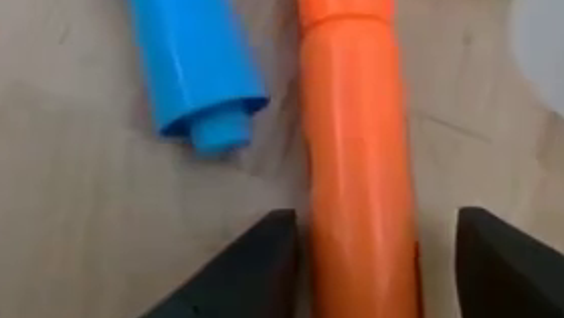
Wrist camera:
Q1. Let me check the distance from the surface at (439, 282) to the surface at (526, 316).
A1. 2.5 centimetres

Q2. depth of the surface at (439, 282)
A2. 10.1 centimetres

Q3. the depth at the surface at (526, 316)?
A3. 7.7 centimetres

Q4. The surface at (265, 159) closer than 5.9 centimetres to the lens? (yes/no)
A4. no

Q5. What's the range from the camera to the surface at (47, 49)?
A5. 10.1 centimetres

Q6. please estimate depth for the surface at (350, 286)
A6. 8.8 centimetres

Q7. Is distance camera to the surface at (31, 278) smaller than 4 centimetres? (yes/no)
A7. no

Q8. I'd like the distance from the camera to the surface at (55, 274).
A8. 9.7 centimetres

